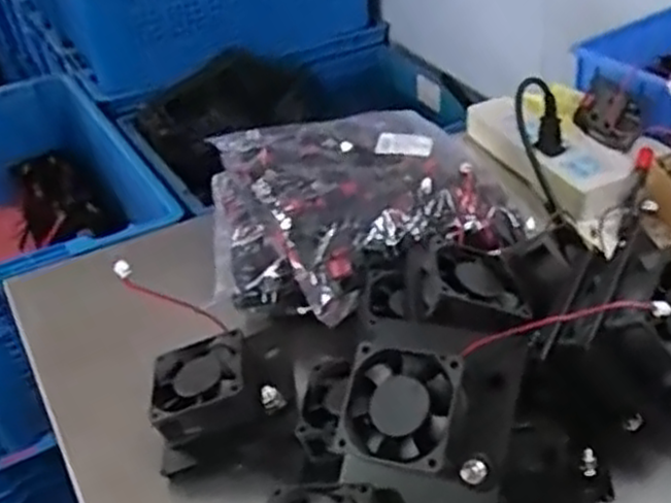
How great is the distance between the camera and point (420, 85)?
4.835 feet

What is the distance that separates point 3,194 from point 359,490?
1.372 m

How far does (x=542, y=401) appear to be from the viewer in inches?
17.66

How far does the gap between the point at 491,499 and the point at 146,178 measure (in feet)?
3.707

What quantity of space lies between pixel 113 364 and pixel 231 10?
97.2cm

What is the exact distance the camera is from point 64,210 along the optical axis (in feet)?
4.704

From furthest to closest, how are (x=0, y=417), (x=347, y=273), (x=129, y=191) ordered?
(x=129, y=191) > (x=0, y=417) > (x=347, y=273)

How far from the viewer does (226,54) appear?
1457 millimetres

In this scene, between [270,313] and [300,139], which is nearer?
[270,313]

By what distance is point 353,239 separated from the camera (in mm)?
545

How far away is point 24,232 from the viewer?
4.964ft

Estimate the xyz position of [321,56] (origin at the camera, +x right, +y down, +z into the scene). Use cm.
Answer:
(-2.4, -36.8, 152.6)

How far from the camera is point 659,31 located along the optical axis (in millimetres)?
874

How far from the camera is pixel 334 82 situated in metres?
1.542

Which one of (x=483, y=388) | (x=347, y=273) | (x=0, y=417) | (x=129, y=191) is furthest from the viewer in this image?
(x=129, y=191)

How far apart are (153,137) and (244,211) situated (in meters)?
0.737

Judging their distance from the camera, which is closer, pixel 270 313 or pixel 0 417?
pixel 270 313

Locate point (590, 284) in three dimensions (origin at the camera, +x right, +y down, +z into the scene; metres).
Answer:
(0.150, 0.019, 0.453)

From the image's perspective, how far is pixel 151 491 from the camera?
493mm

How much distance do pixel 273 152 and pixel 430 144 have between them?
120mm

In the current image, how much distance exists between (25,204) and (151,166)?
319 millimetres

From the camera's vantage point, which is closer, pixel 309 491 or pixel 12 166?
pixel 309 491

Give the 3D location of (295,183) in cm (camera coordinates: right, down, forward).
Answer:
(-2.9, -4.9, 59.0)
